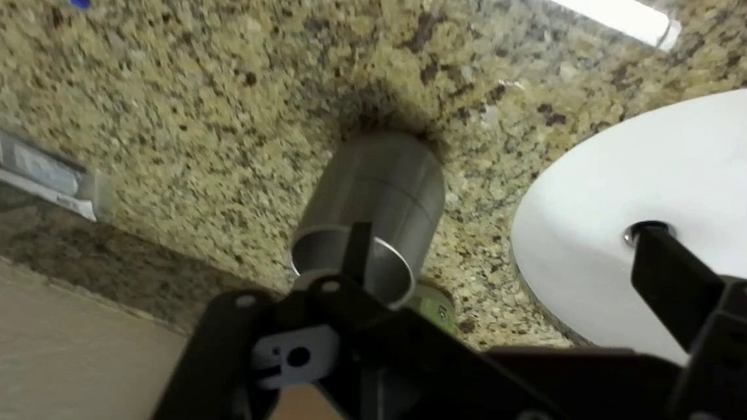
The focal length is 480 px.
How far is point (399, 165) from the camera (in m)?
0.31
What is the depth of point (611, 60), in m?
0.28
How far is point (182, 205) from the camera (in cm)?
48.9
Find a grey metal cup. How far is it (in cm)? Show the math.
Position in the image: (380, 188)
Endpoints: (315, 190), (432, 234)
Apparent size = √((432 - 315)² + (234 - 190)²) = 125 px
Actual size ≈ 7.9 cm
Distance from the camera = focal length × actual size / apparent size = 480 × 7.9 / 125 = 30.3 cm
